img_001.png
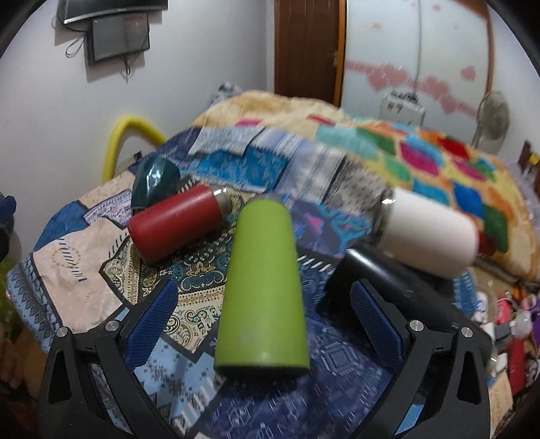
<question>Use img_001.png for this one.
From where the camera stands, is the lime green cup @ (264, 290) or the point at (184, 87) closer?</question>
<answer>The lime green cup @ (264, 290).</answer>
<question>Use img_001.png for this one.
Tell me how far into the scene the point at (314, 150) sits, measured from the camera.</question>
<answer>462 millimetres.</answer>
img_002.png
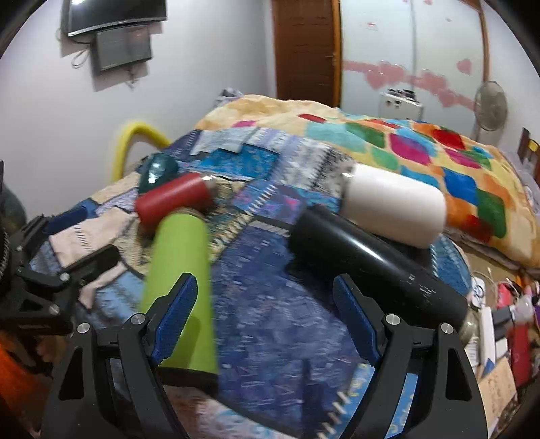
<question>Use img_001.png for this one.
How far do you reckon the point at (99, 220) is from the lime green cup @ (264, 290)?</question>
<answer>328 millimetres.</answer>
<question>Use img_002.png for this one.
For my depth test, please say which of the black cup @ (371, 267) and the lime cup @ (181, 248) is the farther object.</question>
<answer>The lime cup.</answer>
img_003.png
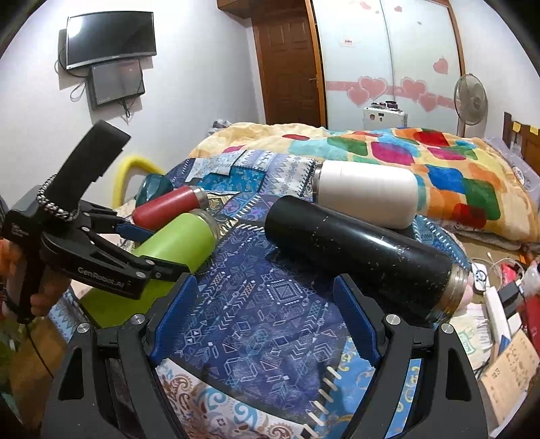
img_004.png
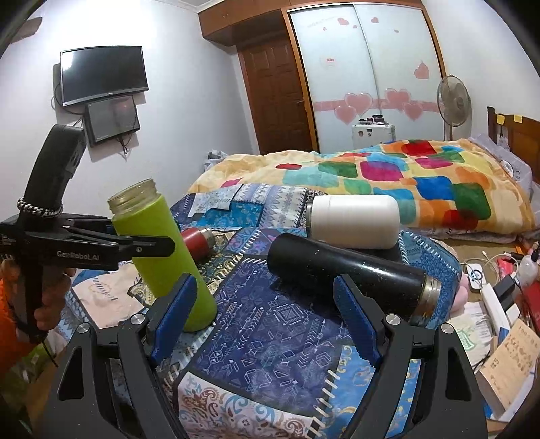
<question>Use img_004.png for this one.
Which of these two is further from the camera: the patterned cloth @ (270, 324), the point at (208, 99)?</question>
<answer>The point at (208, 99).</answer>
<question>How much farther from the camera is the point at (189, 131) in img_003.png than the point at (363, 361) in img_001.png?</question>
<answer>1446 millimetres.</answer>
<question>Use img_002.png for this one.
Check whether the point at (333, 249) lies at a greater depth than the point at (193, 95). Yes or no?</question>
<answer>No.</answer>
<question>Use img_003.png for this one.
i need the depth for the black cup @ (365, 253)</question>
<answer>151 millimetres.</answer>
